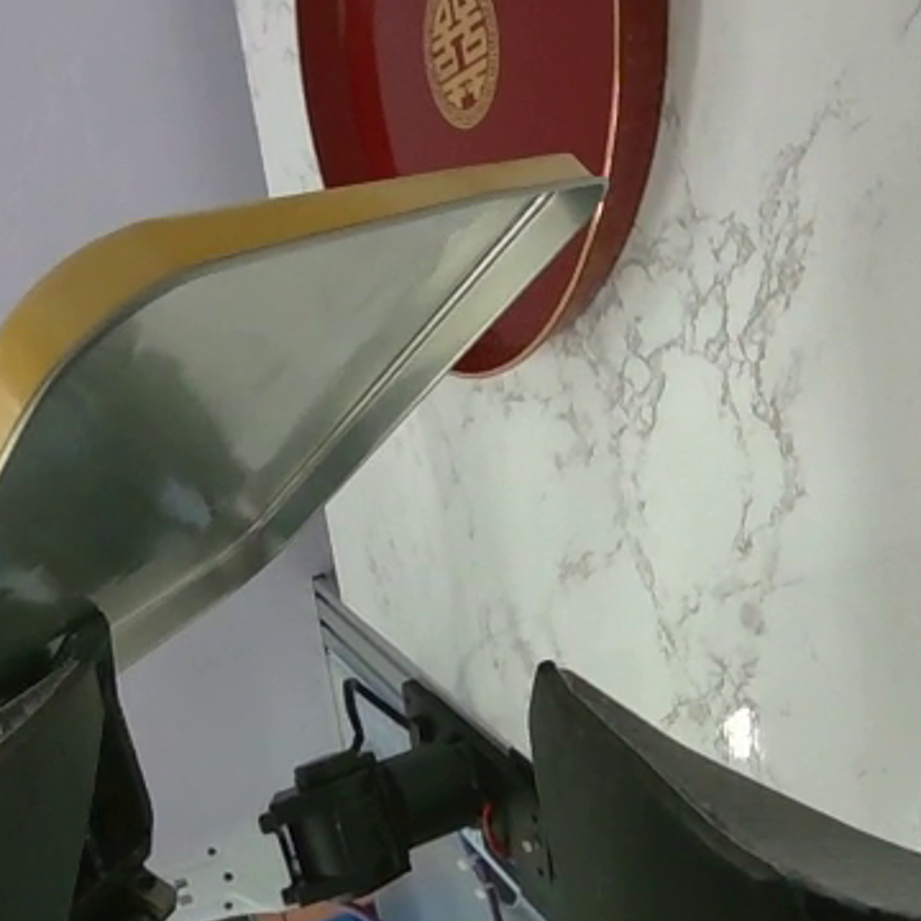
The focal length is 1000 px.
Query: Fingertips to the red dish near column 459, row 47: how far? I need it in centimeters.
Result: Close to 41 centimeters.
